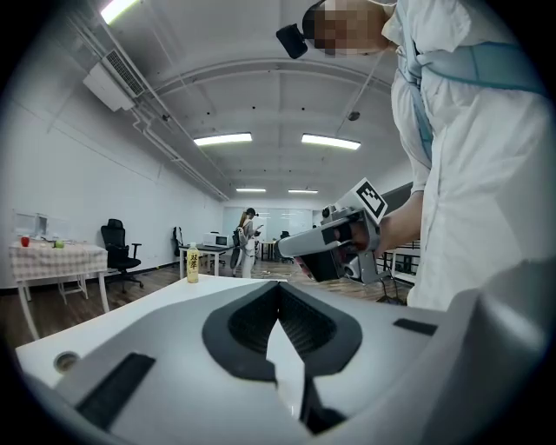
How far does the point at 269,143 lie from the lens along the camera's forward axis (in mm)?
3561

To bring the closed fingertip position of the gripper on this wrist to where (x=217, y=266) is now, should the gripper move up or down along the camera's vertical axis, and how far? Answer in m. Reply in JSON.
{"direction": "down", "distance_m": 0.771}

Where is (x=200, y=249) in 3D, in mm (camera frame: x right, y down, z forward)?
(-1352, 506, 2068)

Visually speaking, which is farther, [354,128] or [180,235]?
[180,235]

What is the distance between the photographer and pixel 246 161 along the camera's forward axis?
4.503 meters

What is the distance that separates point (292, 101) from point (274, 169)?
3020mm

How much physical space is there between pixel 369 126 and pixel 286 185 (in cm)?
426.6

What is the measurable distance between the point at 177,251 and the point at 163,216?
108.7 centimetres

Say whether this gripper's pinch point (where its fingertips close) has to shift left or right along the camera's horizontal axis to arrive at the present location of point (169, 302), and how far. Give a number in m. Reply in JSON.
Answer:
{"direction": "left", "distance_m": 0.421}

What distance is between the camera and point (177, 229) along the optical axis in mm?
3236

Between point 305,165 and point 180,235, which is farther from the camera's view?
point 305,165

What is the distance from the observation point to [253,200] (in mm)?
6038

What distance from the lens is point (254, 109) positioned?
2.340 meters

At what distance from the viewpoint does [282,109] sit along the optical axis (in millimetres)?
2326

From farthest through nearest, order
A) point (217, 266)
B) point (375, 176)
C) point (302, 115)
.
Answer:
1. point (375, 176)
2. point (302, 115)
3. point (217, 266)

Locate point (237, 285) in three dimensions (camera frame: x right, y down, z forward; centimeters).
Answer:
(-21.5, 35.0, 64.2)

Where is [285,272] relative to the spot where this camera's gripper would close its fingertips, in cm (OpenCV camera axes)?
(21.2, 149.1, 358.8)

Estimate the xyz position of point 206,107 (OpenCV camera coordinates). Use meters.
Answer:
(-1.548, -2.444, 2.106)

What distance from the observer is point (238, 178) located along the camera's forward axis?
18.939 feet

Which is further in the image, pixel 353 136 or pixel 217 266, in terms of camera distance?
pixel 353 136

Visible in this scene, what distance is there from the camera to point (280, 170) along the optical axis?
5.233 m

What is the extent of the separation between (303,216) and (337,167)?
262.0 cm

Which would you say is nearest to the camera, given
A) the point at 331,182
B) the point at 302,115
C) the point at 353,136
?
the point at 302,115

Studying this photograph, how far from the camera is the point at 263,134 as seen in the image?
3150 millimetres

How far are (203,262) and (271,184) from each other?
173.08 inches

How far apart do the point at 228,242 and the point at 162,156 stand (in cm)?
282.7

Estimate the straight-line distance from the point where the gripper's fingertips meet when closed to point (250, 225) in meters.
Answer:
2.675
